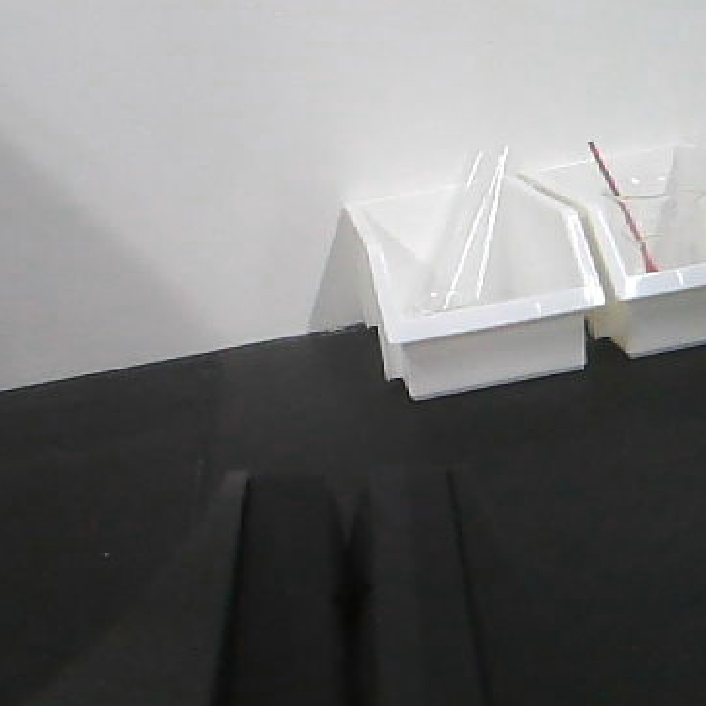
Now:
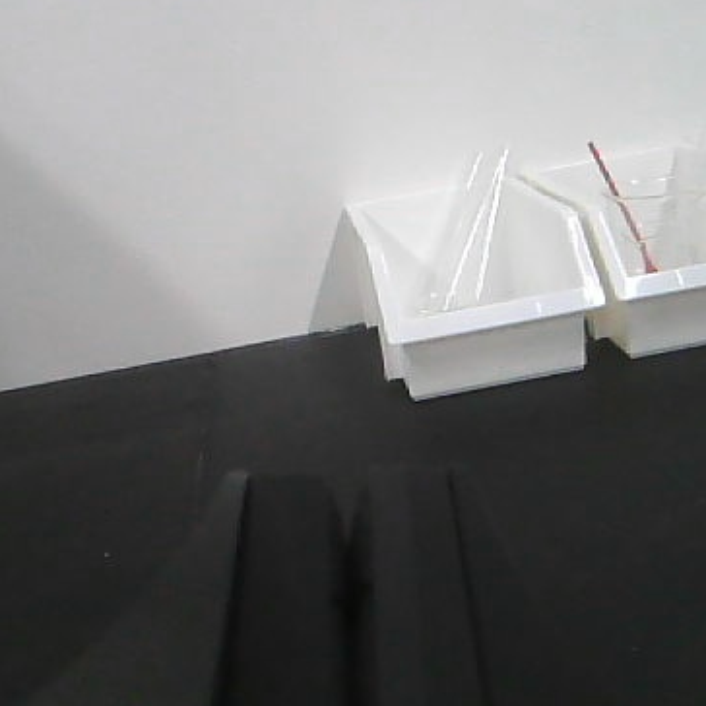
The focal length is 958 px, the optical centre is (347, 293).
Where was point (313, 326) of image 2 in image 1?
[312, 326]
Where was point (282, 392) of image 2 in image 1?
[281, 392]
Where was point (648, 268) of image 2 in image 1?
[648, 268]
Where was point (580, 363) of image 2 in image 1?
[580, 363]
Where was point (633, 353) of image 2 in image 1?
[633, 353]
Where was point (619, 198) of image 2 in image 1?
[619, 197]
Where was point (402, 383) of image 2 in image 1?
[401, 382]
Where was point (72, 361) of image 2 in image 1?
[72, 361]
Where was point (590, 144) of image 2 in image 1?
[590, 143]
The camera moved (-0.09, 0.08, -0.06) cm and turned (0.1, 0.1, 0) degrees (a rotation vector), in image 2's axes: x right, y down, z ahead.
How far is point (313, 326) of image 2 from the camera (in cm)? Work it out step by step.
Same point in image 1: (312, 326)
Lens distortion: small
Without the rotation = (312, 326) rotated by (-0.1, -0.1, 0) degrees = (310, 328)
Parallax in x = 310 - 313 = -3 px, too small to triangulate
Depth ≈ 88.5 cm
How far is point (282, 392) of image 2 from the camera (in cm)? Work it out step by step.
Same point in image 1: (281, 392)
Lens distortion: small
Without the rotation = (281, 392) rotated by (-0.1, -0.1, 0) degrees = (279, 394)
Parallax in x = 279 - 282 = -3 px, too small to triangulate
Depth ≈ 75.2 cm
